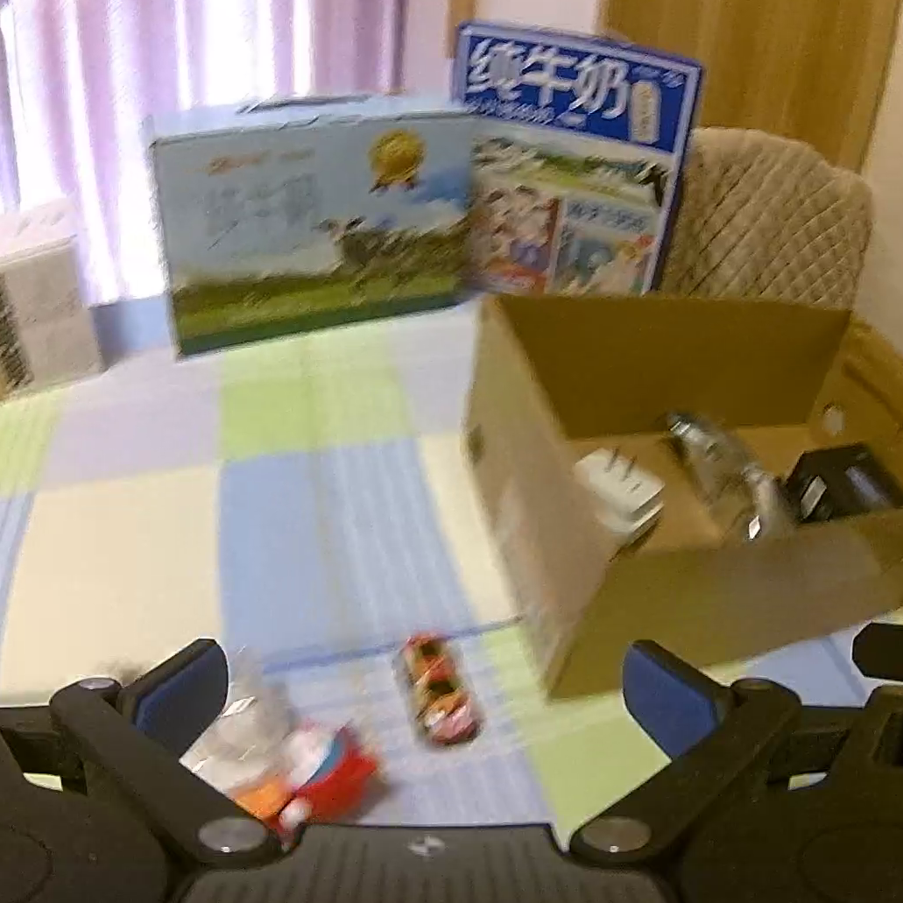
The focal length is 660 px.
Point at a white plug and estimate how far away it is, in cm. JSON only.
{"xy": [627, 490], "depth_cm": 40.0}
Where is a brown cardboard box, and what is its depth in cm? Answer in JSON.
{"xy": [568, 376], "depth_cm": 44.3}
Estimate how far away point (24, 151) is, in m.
1.050
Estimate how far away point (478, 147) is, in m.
0.555
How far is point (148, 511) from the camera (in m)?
0.413
